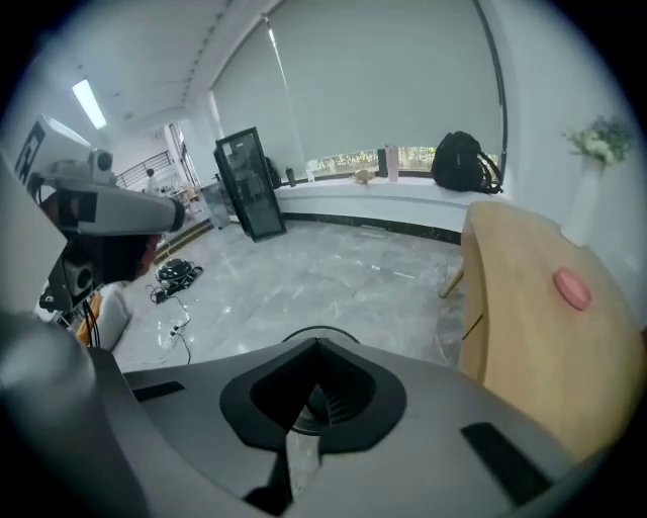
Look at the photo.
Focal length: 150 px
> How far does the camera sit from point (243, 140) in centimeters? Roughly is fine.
101
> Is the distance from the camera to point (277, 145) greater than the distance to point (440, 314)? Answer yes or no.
Yes
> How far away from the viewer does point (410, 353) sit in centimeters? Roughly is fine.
46
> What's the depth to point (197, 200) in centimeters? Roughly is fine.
273
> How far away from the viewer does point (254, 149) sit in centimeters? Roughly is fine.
108
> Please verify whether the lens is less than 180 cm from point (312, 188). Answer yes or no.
Yes
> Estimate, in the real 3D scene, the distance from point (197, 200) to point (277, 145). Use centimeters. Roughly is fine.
254
